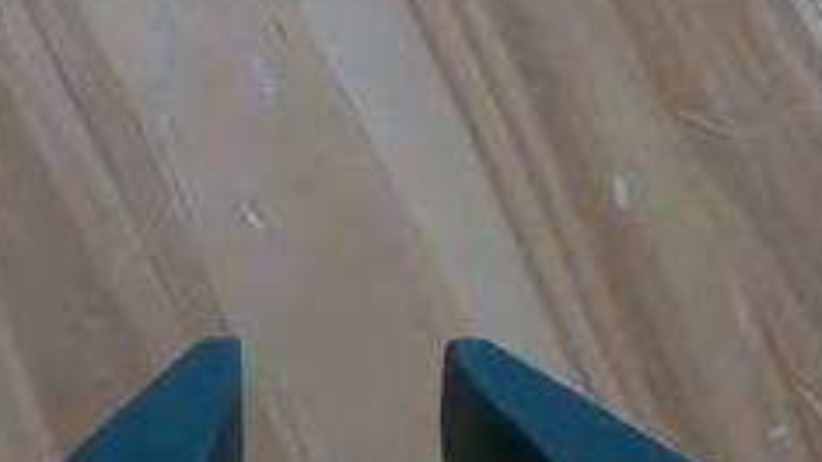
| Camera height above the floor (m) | 0.197 |
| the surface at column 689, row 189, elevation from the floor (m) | 0.000 |
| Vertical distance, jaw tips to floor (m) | 0.086 |
